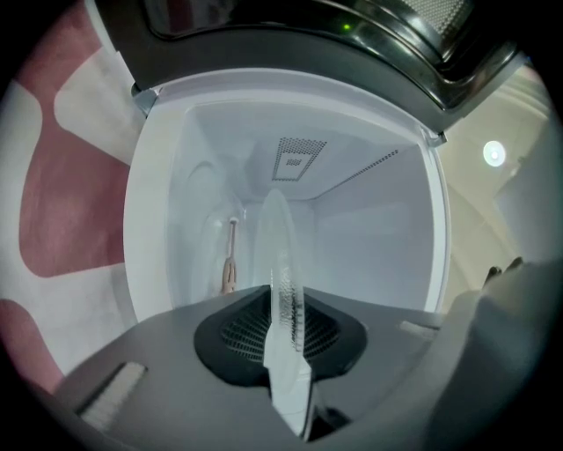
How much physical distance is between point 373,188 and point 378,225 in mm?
46

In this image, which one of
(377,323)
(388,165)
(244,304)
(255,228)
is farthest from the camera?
(255,228)

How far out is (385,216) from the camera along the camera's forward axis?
128 millimetres

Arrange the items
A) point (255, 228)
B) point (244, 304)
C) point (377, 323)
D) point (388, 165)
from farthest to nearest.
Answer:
point (255, 228) > point (388, 165) > point (244, 304) > point (377, 323)

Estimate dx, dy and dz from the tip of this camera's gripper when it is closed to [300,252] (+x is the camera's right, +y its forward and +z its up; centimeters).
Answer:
(4.3, 20.8, -1.6)

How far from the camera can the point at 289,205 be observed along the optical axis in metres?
0.324

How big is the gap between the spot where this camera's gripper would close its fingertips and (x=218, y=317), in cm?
6.5

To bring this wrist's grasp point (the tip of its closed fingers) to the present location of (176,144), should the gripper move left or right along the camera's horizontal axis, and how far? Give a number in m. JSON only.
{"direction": "left", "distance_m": 0.060}

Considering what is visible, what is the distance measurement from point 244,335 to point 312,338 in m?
0.045

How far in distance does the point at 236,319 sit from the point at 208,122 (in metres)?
0.118

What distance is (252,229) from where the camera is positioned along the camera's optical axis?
30.3 cm

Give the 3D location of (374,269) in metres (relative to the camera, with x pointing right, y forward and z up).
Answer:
(0.122, 0.146, -0.059)

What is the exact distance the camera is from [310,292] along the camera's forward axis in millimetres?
93

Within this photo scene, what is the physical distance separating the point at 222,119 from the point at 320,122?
0.065m

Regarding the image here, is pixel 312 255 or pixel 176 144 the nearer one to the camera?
pixel 176 144

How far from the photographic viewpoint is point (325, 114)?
0.222 feet

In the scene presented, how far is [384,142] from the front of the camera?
0.084 metres

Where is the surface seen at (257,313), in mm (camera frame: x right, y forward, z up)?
(-16, 82, -63)

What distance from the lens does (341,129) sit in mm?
81

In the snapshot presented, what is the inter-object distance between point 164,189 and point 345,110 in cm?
11.1

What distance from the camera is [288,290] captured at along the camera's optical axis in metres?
0.097

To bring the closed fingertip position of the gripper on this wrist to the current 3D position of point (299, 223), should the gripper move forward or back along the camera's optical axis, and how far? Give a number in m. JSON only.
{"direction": "forward", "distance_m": 0.212}

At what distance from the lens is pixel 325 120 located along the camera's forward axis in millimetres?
73

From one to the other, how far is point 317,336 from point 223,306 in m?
0.061

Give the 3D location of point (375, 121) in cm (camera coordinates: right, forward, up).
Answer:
(6.6, 6.7, 7.0)

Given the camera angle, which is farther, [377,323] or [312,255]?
[312,255]

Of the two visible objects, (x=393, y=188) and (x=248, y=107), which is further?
(x=393, y=188)
